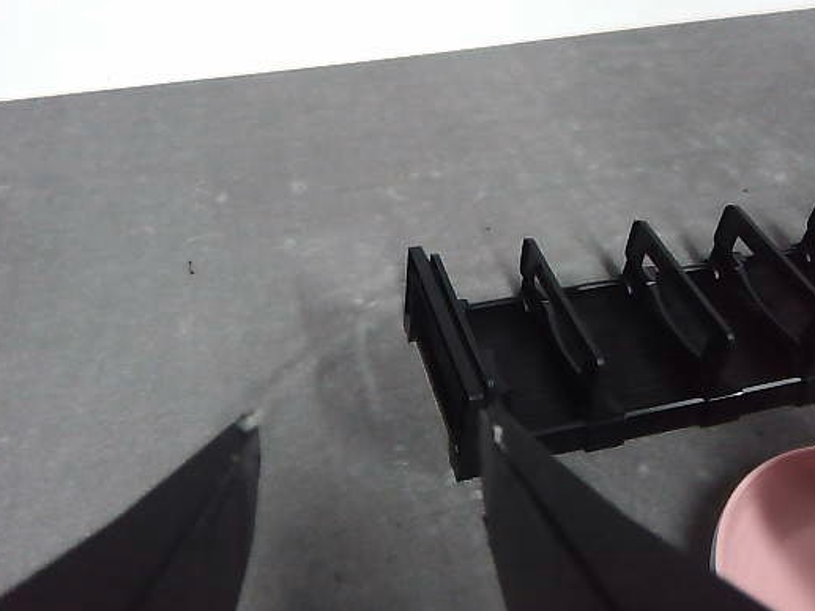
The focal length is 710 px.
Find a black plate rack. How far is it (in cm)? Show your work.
Location: (662, 347)
Endpoints: (629, 233), (657, 431)
Size in pixels = sqrt((657 - 629)**2 + (431 - 233)**2) = 200 px
Real size ~ 12.8 cm
Distance = focal length * real size / size in pixels = 710 * 12.8 / 200 = 45.4 cm
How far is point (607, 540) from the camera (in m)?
0.080
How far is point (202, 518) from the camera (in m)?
0.090
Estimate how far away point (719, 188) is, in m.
0.612
